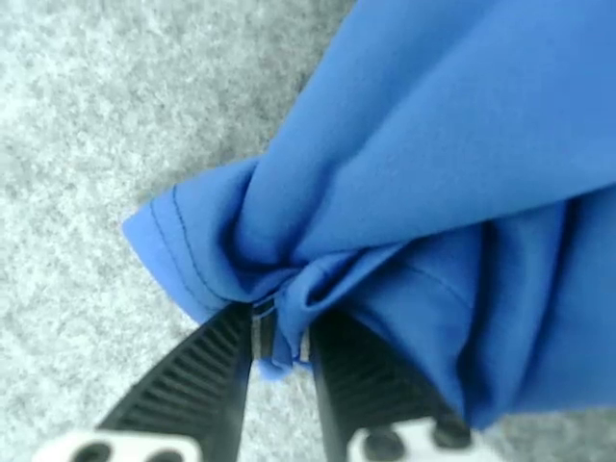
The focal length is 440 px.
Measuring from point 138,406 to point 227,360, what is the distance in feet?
0.067

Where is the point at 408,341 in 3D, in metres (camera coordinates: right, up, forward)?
(0.027, -0.028, 0.110)

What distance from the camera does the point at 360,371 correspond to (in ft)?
0.316

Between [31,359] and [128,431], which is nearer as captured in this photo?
[128,431]

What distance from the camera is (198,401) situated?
87 millimetres

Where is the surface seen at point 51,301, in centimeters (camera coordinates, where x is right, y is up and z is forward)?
(-7.8, -2.3, 13.8)

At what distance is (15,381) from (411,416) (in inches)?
5.21

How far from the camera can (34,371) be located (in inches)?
5.70

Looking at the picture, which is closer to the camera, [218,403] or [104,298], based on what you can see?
[218,403]

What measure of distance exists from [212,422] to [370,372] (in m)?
0.035

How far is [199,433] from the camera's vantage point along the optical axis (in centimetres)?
8.1

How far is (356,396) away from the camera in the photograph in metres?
0.090

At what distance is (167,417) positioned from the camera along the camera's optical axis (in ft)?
0.274

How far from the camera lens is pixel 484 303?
11.7 centimetres

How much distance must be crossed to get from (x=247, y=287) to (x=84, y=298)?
0.193 feet

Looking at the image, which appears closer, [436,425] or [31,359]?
[436,425]

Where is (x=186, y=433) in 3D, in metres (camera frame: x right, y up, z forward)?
(-0.021, -0.038, 0.081)

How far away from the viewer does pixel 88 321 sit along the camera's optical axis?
14.1cm

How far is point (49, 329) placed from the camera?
140 mm
